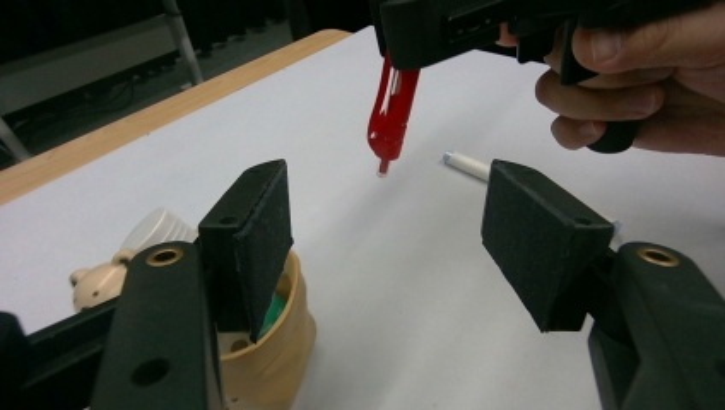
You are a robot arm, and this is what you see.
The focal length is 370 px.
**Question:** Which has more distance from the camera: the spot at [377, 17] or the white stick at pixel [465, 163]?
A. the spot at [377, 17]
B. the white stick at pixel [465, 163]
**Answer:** B.

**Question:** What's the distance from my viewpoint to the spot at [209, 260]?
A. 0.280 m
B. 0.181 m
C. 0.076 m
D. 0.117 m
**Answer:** C.

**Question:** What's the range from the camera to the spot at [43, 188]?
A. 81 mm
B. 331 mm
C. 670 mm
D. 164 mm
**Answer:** B.

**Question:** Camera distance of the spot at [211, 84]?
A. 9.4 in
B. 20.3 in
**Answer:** B.

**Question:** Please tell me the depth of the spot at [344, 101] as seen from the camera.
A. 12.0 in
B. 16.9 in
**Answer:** B.

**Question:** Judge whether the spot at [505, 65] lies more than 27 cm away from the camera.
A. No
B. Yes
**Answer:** B.

